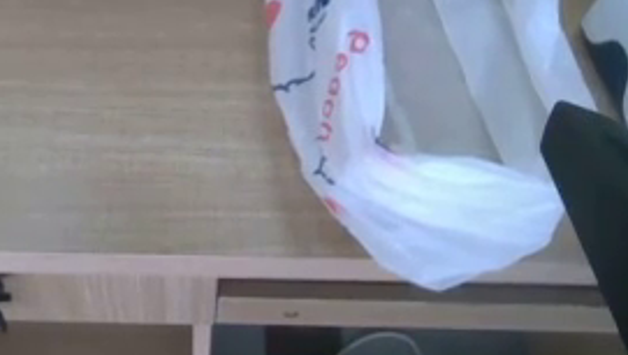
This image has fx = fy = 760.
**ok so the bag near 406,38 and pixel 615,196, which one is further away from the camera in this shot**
The bag near 406,38.

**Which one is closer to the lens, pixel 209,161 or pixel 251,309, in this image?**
Pixel 209,161.

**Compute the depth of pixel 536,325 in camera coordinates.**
Approx. 60.2 cm.

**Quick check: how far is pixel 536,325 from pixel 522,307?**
Approx. 5.2 cm.

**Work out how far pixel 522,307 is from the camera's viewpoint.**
Approx. 55.8 cm.

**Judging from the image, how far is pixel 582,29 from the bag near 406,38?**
Approx. 12.3 cm.

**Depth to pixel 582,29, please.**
Approx. 57.8 cm.

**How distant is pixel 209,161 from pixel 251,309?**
Approx. 13.0 cm.

